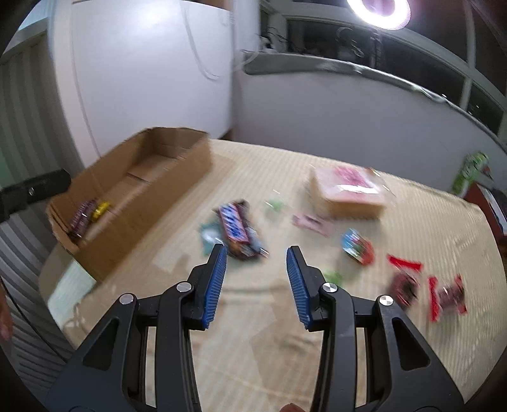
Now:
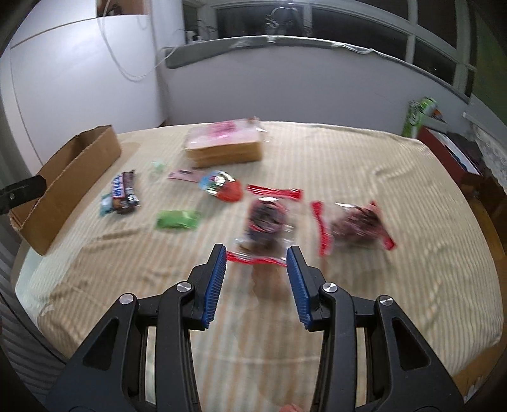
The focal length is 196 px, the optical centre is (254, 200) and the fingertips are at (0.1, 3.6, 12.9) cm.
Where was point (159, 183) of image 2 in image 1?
[284, 228]
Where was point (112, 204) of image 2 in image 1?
[230, 247]
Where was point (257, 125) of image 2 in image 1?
[379, 181]
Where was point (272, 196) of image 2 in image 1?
[404, 268]
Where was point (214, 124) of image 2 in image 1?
[338, 169]
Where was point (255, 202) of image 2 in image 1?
[402, 276]
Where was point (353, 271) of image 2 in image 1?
[441, 330]
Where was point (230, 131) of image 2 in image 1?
[359, 184]
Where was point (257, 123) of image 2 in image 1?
[377, 177]
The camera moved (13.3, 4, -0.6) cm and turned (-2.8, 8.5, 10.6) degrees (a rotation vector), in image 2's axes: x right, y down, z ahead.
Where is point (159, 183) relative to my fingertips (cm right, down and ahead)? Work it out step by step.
Match in image 1: (284, 228)
Lens distortion: too large to triangulate
Depth by eye ≈ 24.2 cm
Right of the camera ≈ -12.8 cm
Down from the camera ≈ -2.2 cm
Offset = (right, down, depth) − fingertips = (-12.8, -2.2, 24.2) − (0.1, 3.6, 12.9) = (-12.9, -5.8, 11.3) cm
Between the fingers? no
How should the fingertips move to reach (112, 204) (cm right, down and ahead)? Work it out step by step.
Match in image 1: (230, 247)
Lens distortion: too large to triangulate
Depth by eye ≈ 19.9 cm
Right of the camera ≈ -17.7 cm
Down from the camera ≈ 0.5 cm
Offset = (right, down, depth) − fingertips = (-17.7, 0.5, 19.9) − (0.1, 3.6, 12.9) = (-17.8, -3.1, 7.0) cm
Between the fingers? no
